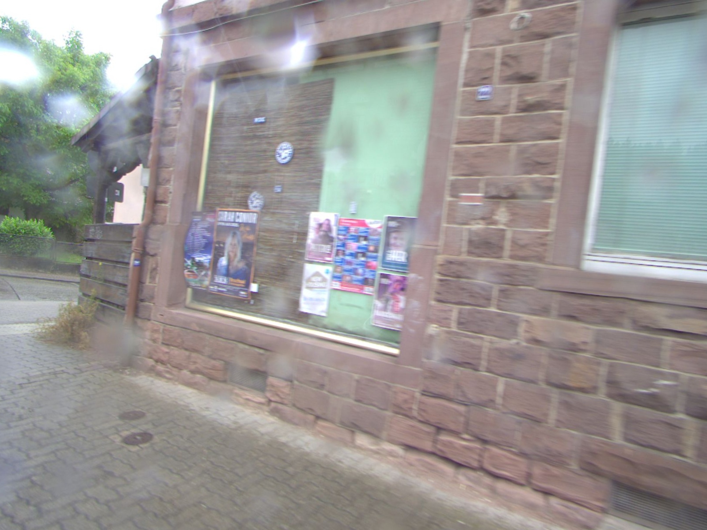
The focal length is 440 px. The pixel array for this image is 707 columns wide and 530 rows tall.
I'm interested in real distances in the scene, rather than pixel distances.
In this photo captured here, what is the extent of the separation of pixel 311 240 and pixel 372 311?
0.85 metres

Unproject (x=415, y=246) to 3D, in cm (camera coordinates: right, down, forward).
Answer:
(47, -13, 328)

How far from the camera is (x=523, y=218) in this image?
2827mm

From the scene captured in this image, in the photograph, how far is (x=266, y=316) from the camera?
14.0 ft

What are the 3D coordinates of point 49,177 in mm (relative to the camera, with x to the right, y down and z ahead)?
(-17854, -4947, 25963)

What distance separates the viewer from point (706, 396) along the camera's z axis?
220cm

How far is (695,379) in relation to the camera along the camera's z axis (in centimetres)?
229

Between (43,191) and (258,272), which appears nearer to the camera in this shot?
(258,272)

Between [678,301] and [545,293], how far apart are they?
671 millimetres

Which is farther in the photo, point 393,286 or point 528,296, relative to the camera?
point 393,286

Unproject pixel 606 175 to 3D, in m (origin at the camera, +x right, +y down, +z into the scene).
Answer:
(1.62, -0.55, 2.80)

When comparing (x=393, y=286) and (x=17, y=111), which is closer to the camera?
(x=393, y=286)

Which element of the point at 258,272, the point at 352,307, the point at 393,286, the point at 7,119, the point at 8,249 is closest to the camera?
the point at 393,286

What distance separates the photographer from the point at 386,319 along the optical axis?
3.49m

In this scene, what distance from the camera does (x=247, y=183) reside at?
4347 millimetres

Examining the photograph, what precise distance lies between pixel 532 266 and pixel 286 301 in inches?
88.5

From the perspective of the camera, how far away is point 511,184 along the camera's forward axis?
282cm

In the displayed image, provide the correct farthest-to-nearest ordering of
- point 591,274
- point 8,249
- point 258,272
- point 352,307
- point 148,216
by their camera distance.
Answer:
point 8,249 > point 148,216 > point 258,272 > point 352,307 > point 591,274

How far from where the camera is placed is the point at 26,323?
6.92 meters

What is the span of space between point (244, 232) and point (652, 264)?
3369 mm

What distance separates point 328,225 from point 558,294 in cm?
194

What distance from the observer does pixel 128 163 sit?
253 inches

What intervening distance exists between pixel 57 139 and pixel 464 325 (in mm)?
24189
